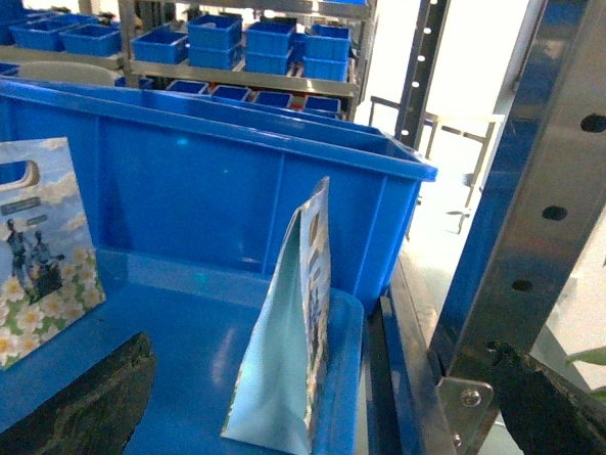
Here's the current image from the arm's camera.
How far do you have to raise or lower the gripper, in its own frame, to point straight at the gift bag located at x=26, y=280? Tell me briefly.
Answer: Move 4.3 inches down.
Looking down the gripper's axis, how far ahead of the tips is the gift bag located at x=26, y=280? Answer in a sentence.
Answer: The approach depth from the fingertips to the gift bag located at x=26, y=280 is about 7.3 inches.
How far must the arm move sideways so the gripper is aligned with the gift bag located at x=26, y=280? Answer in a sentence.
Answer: Seen from the wrist camera, the gift bag located at x=26, y=280 is offset from the fingertips by 8.5 inches to the left.
